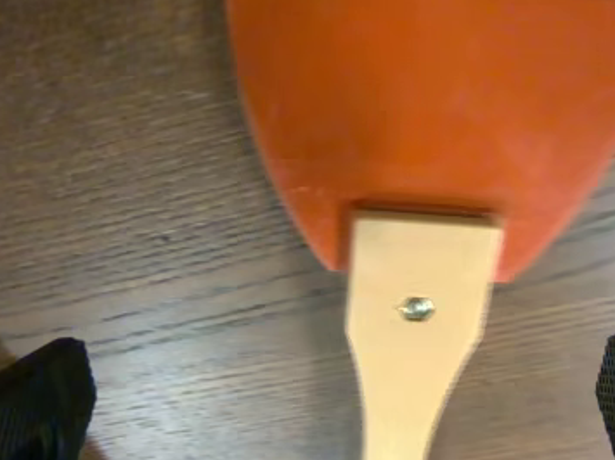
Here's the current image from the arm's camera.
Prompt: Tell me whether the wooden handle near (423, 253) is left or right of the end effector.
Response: right

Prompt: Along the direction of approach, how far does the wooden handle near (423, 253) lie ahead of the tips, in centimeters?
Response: approximately 4.2 centimeters

